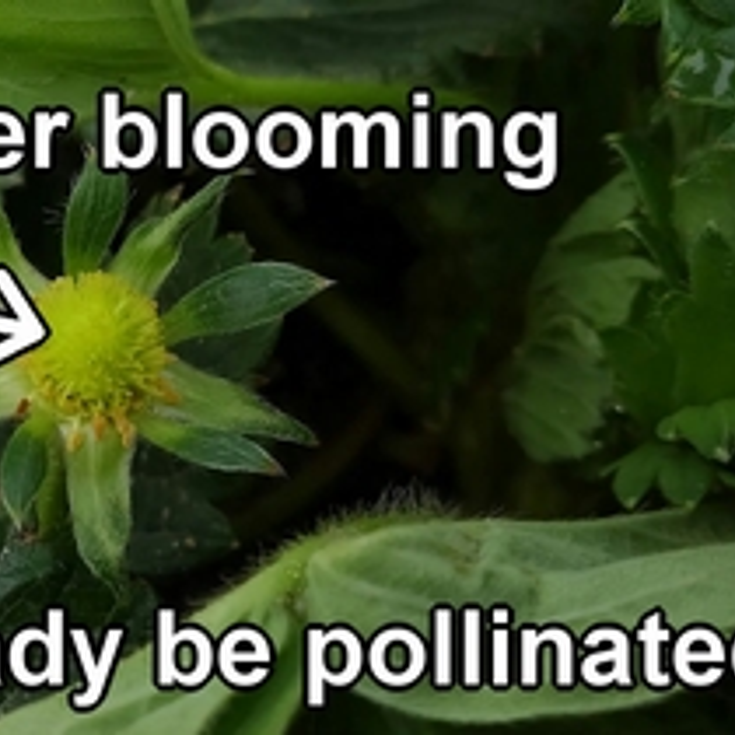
Question: How wide is the yellow flower center located at <96, 351> from the gripper's point of view?
Answer: about 0.4 inches

Question: What's the depth to the yellow flower center located at <96, 351>?
Answer: about 7.2 inches

Question: Work out how far the green leaflet located at <561, 586> is from the camera's viewpoint.
Answer: about 7.2 inches

